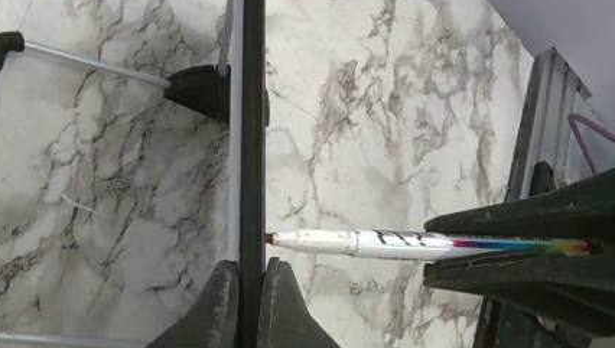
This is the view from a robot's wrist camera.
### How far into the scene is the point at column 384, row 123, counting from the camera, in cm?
around 53 cm

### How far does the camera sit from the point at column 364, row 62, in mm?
around 540 mm

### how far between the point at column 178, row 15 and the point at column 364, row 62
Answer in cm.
around 18 cm

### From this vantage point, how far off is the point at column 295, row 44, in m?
around 0.49 m

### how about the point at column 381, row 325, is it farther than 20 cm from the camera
yes

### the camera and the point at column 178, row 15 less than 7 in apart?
no

